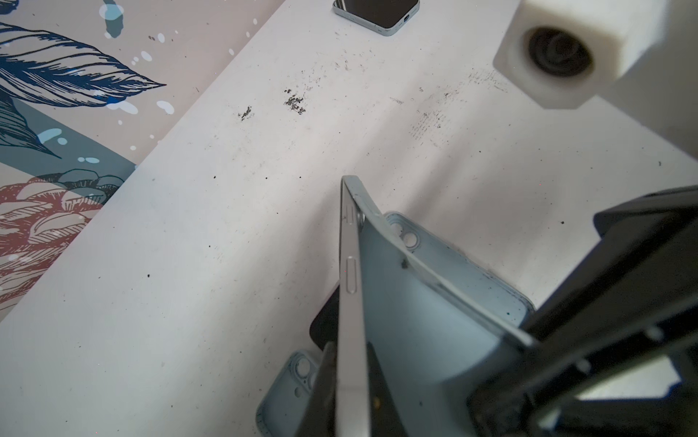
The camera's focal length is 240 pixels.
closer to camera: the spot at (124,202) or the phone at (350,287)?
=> The phone at (350,287).
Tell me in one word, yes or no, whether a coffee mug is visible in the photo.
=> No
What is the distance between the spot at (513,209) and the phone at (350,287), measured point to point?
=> About 219mm.
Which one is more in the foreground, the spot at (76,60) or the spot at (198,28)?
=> The spot at (76,60).
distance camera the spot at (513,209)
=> About 237mm.
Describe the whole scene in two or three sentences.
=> A black gripper reaches in from the right over a white surface with dark specks and scuff marks, close to a pale blue phone case and a slim silver-edged object seen edge-on. More pale blue cases lie nearby, and a dark-screened device sits near the top. A patterned area with leaves and a reddish flower fills the upper left.
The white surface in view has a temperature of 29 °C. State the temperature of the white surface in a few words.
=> 29 °C
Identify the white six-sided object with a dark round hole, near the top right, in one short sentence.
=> It looks like a white hexagonal fitting, perhaps part of the gripper or its mount.
